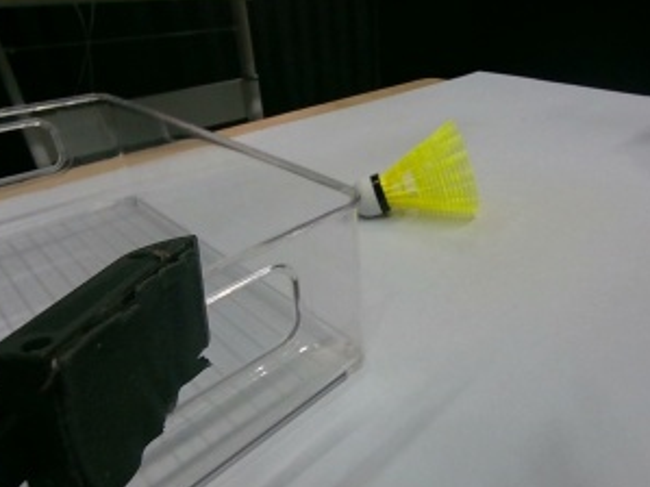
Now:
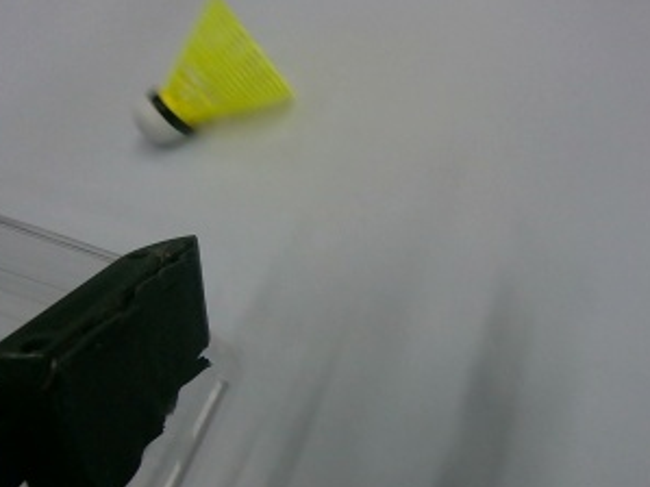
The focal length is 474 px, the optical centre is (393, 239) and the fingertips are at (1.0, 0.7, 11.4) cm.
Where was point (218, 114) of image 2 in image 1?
[414, 206]
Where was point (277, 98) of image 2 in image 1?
[464, 210]
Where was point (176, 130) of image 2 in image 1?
[379, 208]
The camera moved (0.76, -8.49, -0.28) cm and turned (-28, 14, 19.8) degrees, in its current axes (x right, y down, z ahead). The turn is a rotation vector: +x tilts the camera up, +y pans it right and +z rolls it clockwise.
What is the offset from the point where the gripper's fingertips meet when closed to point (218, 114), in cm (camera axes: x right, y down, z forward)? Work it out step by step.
Match in image 1: (414, 206)
Lens distortion: small
Without the rotation = (414, 206) rotated by (28, -14, -19.8) degrees = (229, -41)
Shift in y = -41 - 114 = -155 px
Pixels from centre = -41 - 239 = -280 px
Depth = (focal length × move down - pixels from centre × move ahead) / shift = (474 × (-8.49) - (-280) × (-0.28)) / (-155) = (-4024.26 - 78.4) / (-155) = -4102.66 / (-155) = 26.5 cm
Right of the camera ≈ -9.9 cm
Down from the camera ≈ -7.1 cm
From the fingertips = (right, down, depth) - fingertips = (-9.9, -7.1, 26.5) - (1.0, 0.7, 11.4) = (-10.9, -7.8, 15.1) cm
Between the fingers? no
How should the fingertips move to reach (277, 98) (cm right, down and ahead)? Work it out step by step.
Match in image 1: (464, 210)
Lens distortion: small
Without the rotation = (464, 210) rotated by (28, -14, -19.8) degrees = (288, -53)
Shift in y = -53 - 98 = -151 px
Pixels from centre = -53 - 239 = -292 px
Depth = (focal length × move down - pixels from centre × move ahead) / shift = (474 × (-8.49) - (-292) × (-0.28)) / (-151) = (-4024.26 - 81.76) / (-151) = -4106.02 / (-151) = 27.2 cm
Right of the camera = (x - centre x) × depth / focal length = (277 - 393) × 27.2 / 474 = -6.7 cm
Down from the camera = (y - centre y) × depth / focal length = (98 - 239) × 27.2 / 474 = -8.1 cm
From the fingertips = (right, down, depth) - fingertips = (-6.7, -8.1, 27.2) - (1.0, 0.7, 11.4) = (-7.7, -8.8, 15.8) cm
Between the fingers? no
